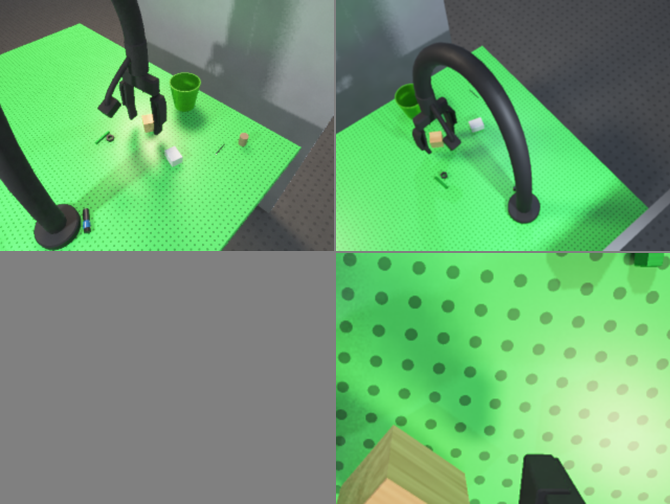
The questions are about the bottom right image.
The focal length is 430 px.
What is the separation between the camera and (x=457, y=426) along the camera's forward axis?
161 mm

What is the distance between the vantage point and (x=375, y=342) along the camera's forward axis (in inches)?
5.64

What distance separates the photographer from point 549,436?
169mm

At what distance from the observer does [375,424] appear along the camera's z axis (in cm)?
15.4

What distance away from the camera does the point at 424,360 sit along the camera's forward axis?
0.488 feet
